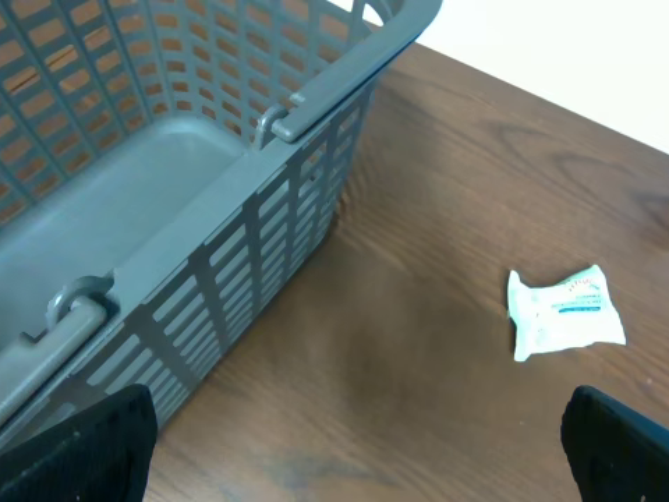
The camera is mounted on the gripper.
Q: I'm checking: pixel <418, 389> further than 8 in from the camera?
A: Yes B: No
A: A
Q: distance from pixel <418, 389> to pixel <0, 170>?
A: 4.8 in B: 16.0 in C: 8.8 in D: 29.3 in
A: B
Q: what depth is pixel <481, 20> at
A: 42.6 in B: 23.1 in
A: B
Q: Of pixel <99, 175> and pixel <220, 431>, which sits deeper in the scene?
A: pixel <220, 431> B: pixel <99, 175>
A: B
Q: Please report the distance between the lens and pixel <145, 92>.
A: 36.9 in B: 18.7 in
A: B
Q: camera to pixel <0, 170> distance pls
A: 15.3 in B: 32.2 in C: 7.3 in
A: A
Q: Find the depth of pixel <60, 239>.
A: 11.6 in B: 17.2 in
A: B
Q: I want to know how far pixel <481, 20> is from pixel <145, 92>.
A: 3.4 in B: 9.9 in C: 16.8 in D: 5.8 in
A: C
